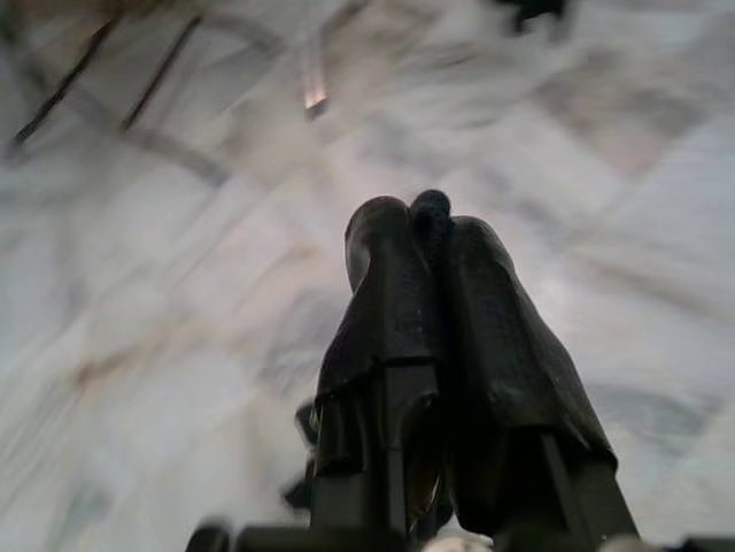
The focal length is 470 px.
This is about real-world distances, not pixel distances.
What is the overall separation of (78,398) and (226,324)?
1.038 feet

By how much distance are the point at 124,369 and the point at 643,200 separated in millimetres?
1038

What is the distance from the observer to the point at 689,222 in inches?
32.81

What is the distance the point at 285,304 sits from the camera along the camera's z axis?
89.4 cm

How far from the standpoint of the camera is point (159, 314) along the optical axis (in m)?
0.939

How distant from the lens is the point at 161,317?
93.3 centimetres

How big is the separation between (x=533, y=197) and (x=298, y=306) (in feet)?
1.652

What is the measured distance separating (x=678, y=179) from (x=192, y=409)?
0.995 metres

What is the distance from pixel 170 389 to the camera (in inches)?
33.64

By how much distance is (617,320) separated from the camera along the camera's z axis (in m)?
0.787

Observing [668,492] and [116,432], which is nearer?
[668,492]

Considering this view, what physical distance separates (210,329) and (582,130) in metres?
0.859

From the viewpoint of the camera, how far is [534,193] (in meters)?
0.910

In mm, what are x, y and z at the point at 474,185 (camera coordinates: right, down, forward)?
(214, -170, 946)

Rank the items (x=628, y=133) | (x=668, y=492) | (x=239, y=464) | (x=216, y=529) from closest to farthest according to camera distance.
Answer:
(x=216, y=529), (x=668, y=492), (x=239, y=464), (x=628, y=133)

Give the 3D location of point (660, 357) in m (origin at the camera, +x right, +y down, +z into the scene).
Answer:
(0.479, 0.145, 0.761)

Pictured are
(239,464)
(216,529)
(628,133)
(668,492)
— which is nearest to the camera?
(216,529)

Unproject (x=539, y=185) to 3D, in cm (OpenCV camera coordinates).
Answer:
(33.5, -16.5, 91.7)

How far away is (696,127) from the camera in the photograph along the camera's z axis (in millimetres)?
917

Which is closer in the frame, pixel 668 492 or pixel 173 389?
pixel 668 492

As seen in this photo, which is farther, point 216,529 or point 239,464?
point 239,464

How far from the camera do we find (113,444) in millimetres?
831

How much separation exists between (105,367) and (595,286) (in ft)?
3.063
